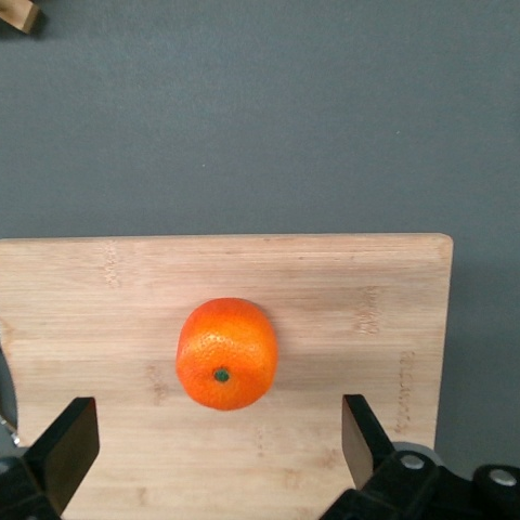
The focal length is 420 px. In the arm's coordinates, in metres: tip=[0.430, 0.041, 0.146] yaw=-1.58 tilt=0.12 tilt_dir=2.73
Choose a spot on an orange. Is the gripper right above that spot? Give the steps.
Orange: at (226, 362)
Spot straight below the gripper: (237, 341)
Offset right in the picture ≈ -0.007 m
Offset up in the picture ≈ -0.012 m
Picture right, in the arm's axes = (cos(yaw), sin(yaw)) = (cos(-1.58), sin(-1.58)) = (-0.009, -1.000)
Picture up, in the arm's axes = (-sin(yaw), cos(yaw)) = (1.000, -0.009)
Move = offset right × picture right + offset up × picture up = -0.007 × (-0.009, -1.000) + (-0.012) × (1.000, -0.009) = (-0.012, 0.007) m
Target = tip + move = (0.430, 0.041) + (-0.012, 0.007) = (0.418, 0.048) m
Distance to move = √((-0.012)² + 0.007²) = 0.014 m
Lined up (within 0.02 m)? 0.014 < 0.02, so yes
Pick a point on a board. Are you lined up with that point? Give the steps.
Board: at (91, 311)
Spot straight below the gripper: (237, 341)
Offset right in the picture ≈ -0.111 m
Offset up in the picture ≈ 0.003 m
Picture right, in the arm's axes = (cos(yaw), sin(yaw)) = (cos(-1.58), sin(-1.58)) = (-0.009, -1.000)
Picture up, in the arm's axes = (-sin(yaw), cos(yaw)) = (1.000, -0.009)
Move = offset right × picture right + offset up × picture up = -0.111 × (-0.009, -1.000) + 0.003 × (1.000, -0.009) = (0.004, 0.111) m
Target = tip + move = (0.430, 0.041) + (0.004, 0.111) = (0.434, 0.152) m
Distance to move = √(0.004² + 0.111²) = 0.111 m
Lined up (within 0.02 m)? 0.111 ≥ 0.02, so no
